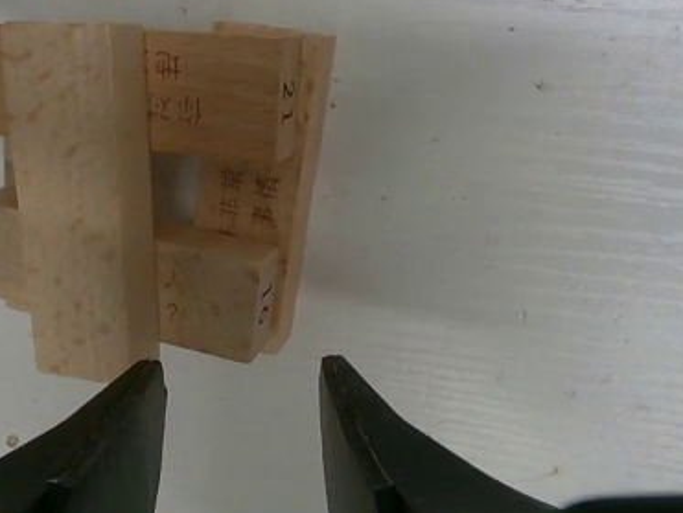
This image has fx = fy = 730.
Question: What is the true 3D distance from the surface at (x=61, y=311) to the surface at (x=363, y=182), in inches?
Answer: ~2.9 inches.

Question: What's the camera's distance to the surface at (x=529, y=453), in inches?
Answer: ~7.2 inches.

Question: Depth-wise, the surface at (x=485, y=418) or the surface at (x=61, y=311): which comes first?
Answer: The surface at (x=61, y=311).

Question: I need to know if the surface at (x=363, y=182) is closer than 3 inches to the camera. Answer yes or no.
Answer: No.

Question: Length of the straight line joining the surface at (x=485, y=140) and the surface at (x=475, y=228), in inches?
Answer: ~0.8 inches.

Question: Give an estimate of the distance between the surface at (x=529, y=453) and the surface at (x=485, y=418). I need it in inches.
Answer: ~0.5 inches.

Question: Depth to the surface at (x=659, y=291), please. I need it in inches.
Answer: ~6.5 inches.

